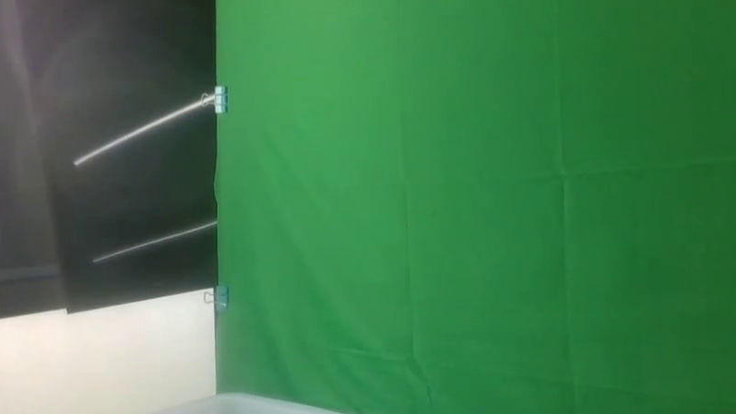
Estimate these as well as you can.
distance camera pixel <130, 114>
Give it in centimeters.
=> 127.4
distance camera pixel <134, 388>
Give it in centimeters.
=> 133.2
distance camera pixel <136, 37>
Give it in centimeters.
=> 126.9
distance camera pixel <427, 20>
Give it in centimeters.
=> 87.1
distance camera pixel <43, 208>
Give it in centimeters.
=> 128.3
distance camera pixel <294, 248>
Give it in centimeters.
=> 100.2
